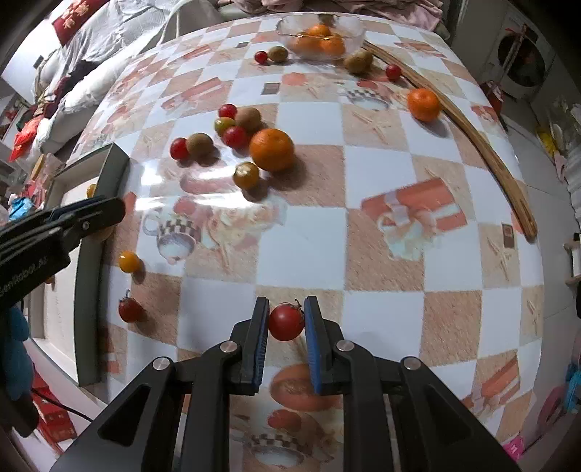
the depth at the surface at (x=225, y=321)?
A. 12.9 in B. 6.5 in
B
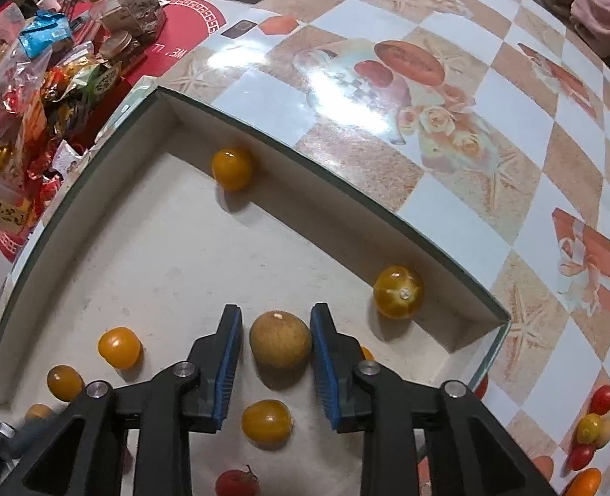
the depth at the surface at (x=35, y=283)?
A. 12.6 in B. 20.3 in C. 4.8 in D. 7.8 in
C
